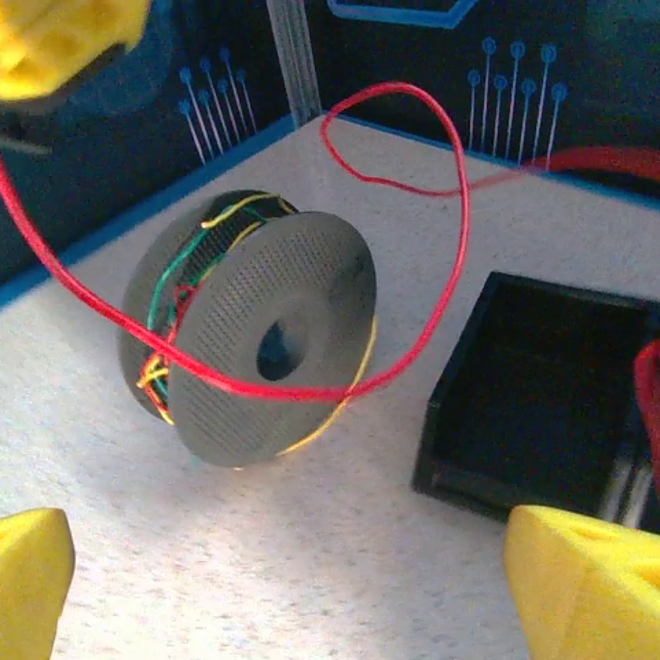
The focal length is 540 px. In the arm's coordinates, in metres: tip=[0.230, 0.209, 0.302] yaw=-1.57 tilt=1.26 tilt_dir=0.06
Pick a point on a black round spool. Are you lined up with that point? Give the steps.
Black round spool: at (252, 338)
Spot straight below the gripper: below the picture
Error right in the picture ≈ -0.054 m
Error up in the picture ≈ 0.216 m
Picture right, in the arm's axes = (cos(yaw), sin(yaw)) = (cos(-1.57), sin(-1.57)) = (0.001, -1.000)
Picture up, in the arm's axes = (-sin(yaw), cos(yaw)) = (1.000, 0.001)
Move = error right × picture right + error up × picture up = -0.054 × (0.001, -1.000) + 0.216 × (1.000, 0.001) = (0.216, 0.054) m
Goal = tip + move = (0.230, 0.209) + (0.216, 0.054) = (0.446, 0.263) m
Distance to move = √(0.216² + 0.054²) = 0.223 m
Lined up (within 0.02 m)? 0.223 ≥ 0.02, so no
